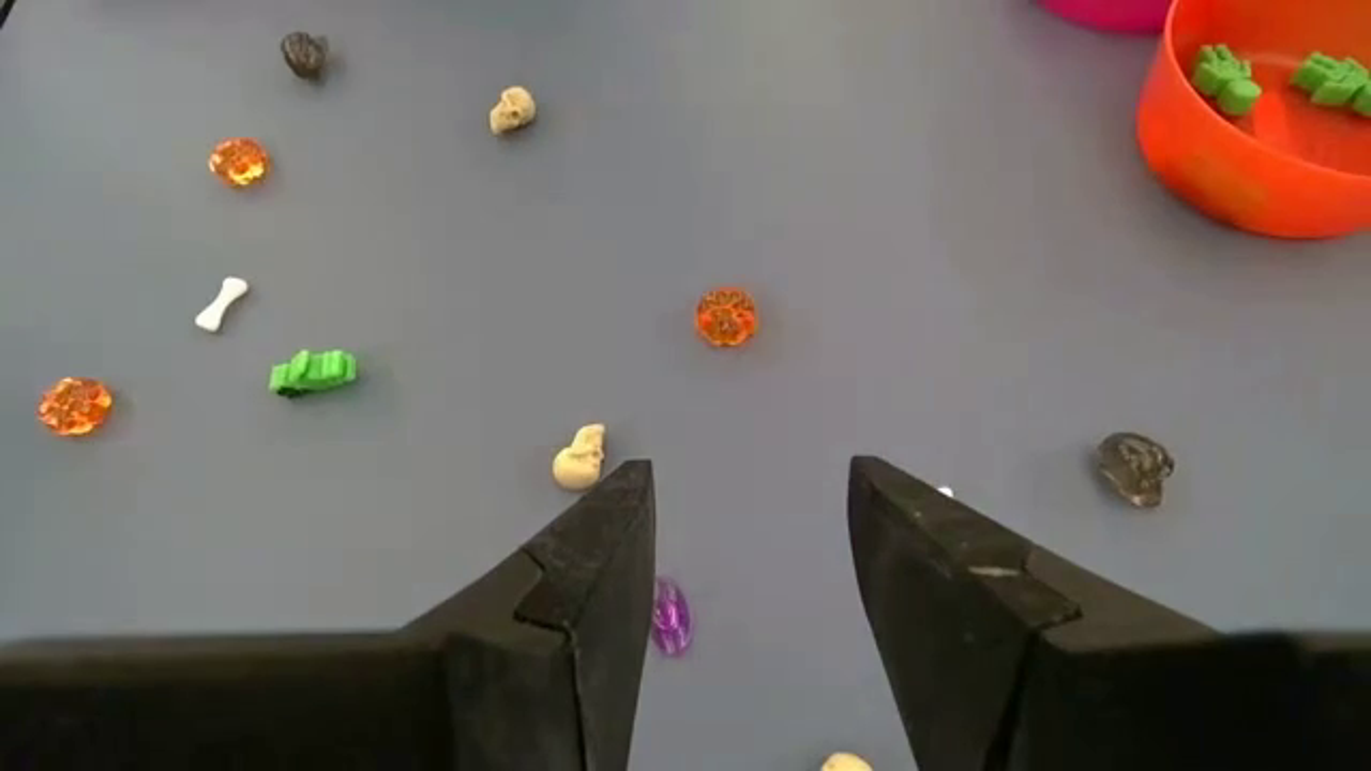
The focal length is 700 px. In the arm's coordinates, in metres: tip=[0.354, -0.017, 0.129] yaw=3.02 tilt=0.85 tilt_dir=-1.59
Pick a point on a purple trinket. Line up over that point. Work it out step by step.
Purple trinket: pixel (673, 630)
Spot straight below the gripper: (758, 628)
Error right in the picture ≈ -0.026 m
Error up in the picture ≈ -0.001 m
Picture right, in the arm's axes = (cos(yaw), sin(yaw)) = (cos(3.02), sin(3.02)) = (-0.993, 0.121)
Picture up, in the arm's axes = (-sin(yaw), cos(yaw)) = (-0.121, -0.993)
Move = error right × picture right + error up × picture up = -0.026 × (-0.993, 0.121) + (-0.001) × (-0.121, -0.993) = (0.026, -0.002) m
Target = tip + move = (0.354, -0.017) + (0.026, -0.002) = (0.380, -0.019) m
Distance to move = √(0.026² + (-0.002)²) = 0.026 m
Lined up before moving (within 0.02 m)? 0.026 ≥ 0.02, so no
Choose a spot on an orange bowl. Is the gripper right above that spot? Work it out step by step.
Orange bowl: pixel (1269, 170)
Spot straight below the gripper: (758, 628)
Error right in the picture ≈ 0.179 m
Error up in the picture ≈ 0.139 m
Picture right, in the arm's axes = (cos(yaw), sin(yaw)) = (cos(3.02), sin(3.02)) = (-0.993, 0.121)
Picture up, in the arm's axes = (-sin(yaw), cos(yaw)) = (-0.121, -0.993)
Move = error right × picture right + error up × picture up = 0.179 × (-0.993, 0.121) + 0.139 × (-0.121, -0.993) = (-0.195, -0.116) m
Target = tip + move = (0.354, -0.017) + (-0.195, -0.116) = (0.159, -0.133) m
Distance to move = √((-0.195)² + (-0.116)²) = 0.227 m
Lined up (within 0.02 m)? 0.227 ≥ 0.02, so no
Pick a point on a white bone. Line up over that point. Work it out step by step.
White bone: pixel (236, 288)
Spot straight below the gripper: (758, 628)
Error right in the picture ≈ -0.215 m
Error up in the picture ≈ 0.138 m
Picture right, in the arm's axes = (cos(yaw), sin(yaw)) = (cos(3.02), sin(3.02)) = (-0.993, 0.121)
Picture up, in the arm's axes = (-sin(yaw), cos(yaw)) = (-0.121, -0.993)
Move = error right × picture right + error up × picture up = -0.215 × (-0.993, 0.121) + 0.138 × (-0.121, -0.993) = (0.197, -0.163) m
Target = tip + move = (0.354, -0.017) + (0.197, -0.163) = (0.551, -0.180) m
Distance to move = √(0.197² + (-0.163)²) = 0.256 m
Lined up before moving (within 0.02 m)? 0.256 ≥ 0.02, so no
